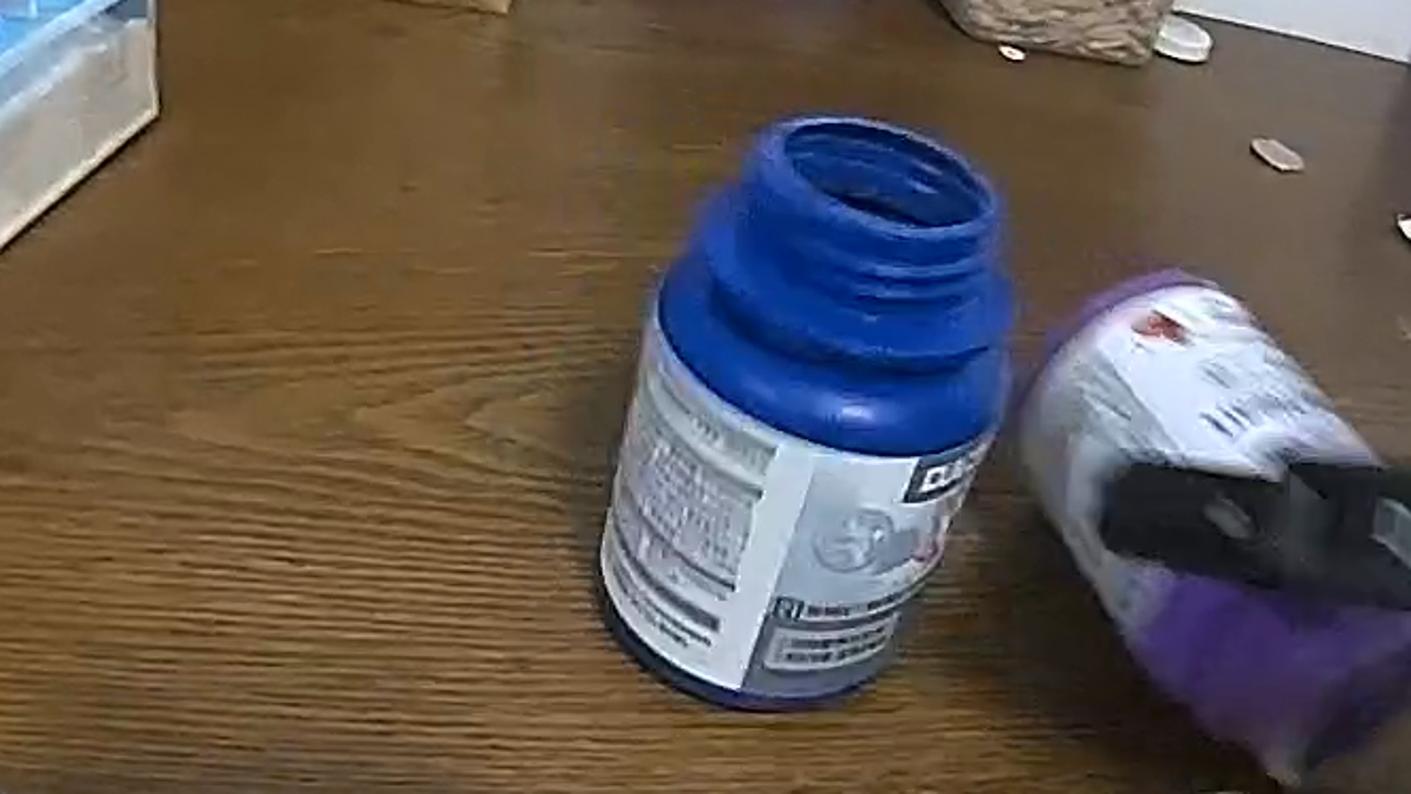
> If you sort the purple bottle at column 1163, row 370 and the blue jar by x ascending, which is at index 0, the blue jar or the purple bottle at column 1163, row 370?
The blue jar
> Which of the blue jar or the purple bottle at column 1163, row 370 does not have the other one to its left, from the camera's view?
The blue jar
